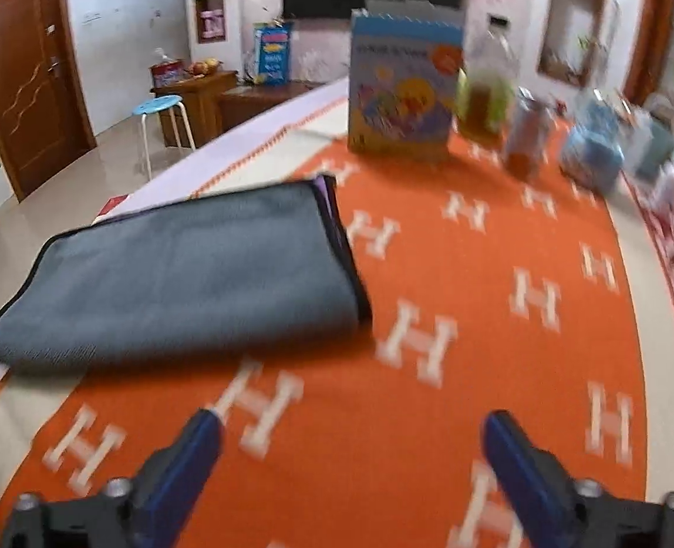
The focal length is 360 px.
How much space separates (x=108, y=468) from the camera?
0.15 meters

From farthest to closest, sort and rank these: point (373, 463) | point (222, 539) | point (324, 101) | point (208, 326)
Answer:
point (324, 101) > point (208, 326) > point (373, 463) > point (222, 539)

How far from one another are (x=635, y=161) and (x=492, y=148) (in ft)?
1.10

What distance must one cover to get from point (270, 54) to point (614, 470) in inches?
101.98

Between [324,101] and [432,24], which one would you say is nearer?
[432,24]

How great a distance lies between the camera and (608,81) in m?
1.25

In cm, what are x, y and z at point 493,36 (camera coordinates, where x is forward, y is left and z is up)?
(38.4, -20.8, 33.6)

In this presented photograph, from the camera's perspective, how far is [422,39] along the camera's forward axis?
12.49 inches

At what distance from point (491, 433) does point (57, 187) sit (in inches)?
123.74

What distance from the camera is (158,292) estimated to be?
0.24 meters

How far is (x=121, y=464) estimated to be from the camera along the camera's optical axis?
6.19 inches

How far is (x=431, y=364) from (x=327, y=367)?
0.213 ft

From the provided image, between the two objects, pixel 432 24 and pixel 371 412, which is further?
pixel 432 24

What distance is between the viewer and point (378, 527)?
0.14 metres

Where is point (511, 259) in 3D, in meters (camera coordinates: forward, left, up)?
(0.289, -0.152, 0.015)

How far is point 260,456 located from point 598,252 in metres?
0.37

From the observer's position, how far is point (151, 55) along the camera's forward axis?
9.208ft

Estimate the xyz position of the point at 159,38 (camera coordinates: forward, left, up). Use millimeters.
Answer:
(2766, 1814, 2458)

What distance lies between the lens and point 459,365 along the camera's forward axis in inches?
8.35

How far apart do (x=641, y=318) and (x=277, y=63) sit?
2473 mm

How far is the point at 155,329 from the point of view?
20.7 centimetres

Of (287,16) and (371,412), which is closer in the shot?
(371,412)

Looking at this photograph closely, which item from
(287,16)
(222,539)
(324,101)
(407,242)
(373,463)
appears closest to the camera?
(222,539)
